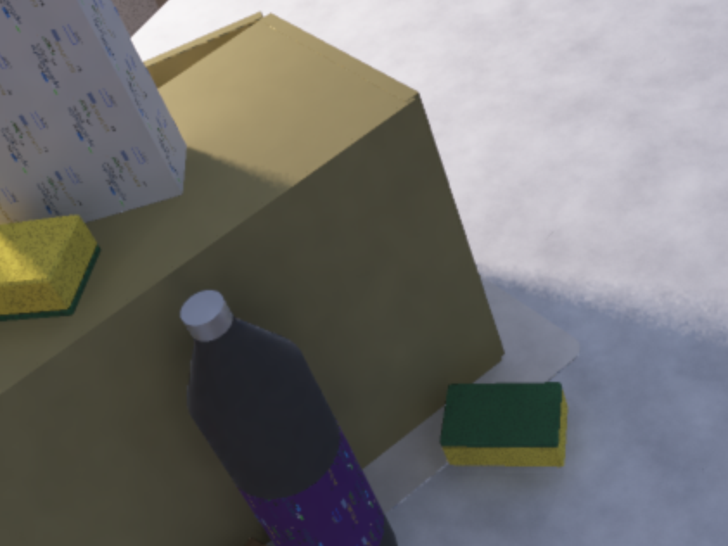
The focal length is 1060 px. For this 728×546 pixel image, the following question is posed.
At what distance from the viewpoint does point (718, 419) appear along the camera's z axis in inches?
35.05

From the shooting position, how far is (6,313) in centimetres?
73.2

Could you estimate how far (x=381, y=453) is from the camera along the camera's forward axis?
3.118 ft

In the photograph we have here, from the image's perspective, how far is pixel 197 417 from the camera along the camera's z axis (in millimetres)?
716

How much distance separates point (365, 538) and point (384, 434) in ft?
0.436

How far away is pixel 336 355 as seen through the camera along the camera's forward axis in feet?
2.816

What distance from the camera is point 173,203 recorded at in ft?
2.554

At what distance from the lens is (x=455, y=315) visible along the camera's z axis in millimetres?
920

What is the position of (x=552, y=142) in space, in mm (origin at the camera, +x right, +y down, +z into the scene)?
(200, -141, 1174)

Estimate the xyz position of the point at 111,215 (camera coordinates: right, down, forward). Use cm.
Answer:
(-19.1, -4.4, 79.0)

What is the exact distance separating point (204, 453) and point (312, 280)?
0.160 metres

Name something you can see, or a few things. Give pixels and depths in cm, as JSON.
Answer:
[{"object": "sponge", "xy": [19, 270], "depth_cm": 71.3}, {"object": "box", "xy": [30, 88], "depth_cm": 70.6}]

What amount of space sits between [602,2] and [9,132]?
833 millimetres

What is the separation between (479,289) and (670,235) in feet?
0.722

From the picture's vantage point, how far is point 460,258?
2.917 ft
